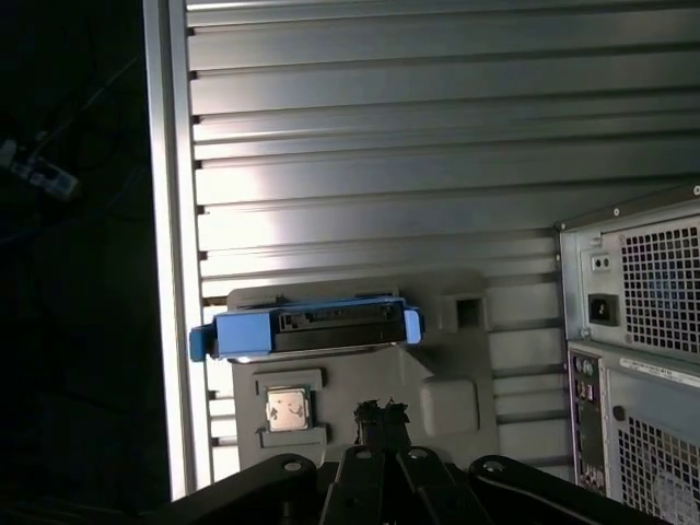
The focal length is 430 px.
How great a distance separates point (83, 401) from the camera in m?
1.139

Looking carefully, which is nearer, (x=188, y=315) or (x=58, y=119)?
(x=188, y=315)

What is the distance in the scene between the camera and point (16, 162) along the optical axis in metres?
1.136

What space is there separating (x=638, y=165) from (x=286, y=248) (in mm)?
317

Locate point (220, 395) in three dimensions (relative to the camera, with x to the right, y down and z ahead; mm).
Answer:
(-110, 108, 365)

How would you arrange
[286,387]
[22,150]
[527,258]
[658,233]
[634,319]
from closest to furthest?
[658,233], [634,319], [286,387], [527,258], [22,150]

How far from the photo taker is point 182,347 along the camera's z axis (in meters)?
0.364

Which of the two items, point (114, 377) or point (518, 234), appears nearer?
point (518, 234)

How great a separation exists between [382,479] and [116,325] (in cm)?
123.0

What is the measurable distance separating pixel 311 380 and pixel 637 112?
0.367 meters

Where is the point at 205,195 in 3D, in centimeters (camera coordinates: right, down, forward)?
(-12.3, -6.2, 36.8)

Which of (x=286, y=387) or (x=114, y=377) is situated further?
(x=114, y=377)

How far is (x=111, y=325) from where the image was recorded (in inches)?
45.22

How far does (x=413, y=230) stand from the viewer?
0.371 m

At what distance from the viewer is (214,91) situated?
0.372 m

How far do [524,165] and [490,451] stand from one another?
0.246 metres

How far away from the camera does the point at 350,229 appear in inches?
14.56

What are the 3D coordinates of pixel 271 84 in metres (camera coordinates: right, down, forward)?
(-0.068, -0.159, 0.373)

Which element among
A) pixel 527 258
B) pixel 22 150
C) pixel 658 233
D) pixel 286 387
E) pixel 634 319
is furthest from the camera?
pixel 22 150

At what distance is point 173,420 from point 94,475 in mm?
1032

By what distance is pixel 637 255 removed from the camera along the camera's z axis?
0.291m

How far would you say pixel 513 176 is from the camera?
1.230ft

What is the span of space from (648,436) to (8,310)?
1.398 meters
